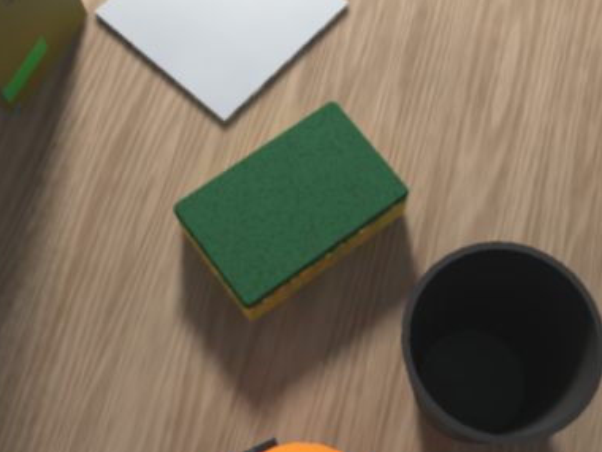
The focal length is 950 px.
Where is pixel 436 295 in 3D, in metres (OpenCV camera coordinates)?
(0.054, 0.028, 0.379)

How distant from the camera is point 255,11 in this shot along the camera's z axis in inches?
19.46

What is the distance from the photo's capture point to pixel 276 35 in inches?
19.26

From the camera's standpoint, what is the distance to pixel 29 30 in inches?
17.87

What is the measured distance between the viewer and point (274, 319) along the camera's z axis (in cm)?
44.2

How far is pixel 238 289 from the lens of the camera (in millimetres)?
420

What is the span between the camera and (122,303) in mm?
447

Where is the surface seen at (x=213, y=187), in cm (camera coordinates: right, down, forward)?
(-4.0, -1.7, 43.6)

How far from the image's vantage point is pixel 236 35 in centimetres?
49.0

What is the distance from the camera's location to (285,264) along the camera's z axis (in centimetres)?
42.3

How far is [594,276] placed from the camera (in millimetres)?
445

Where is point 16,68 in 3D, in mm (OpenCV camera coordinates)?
(-133, -74, 458)
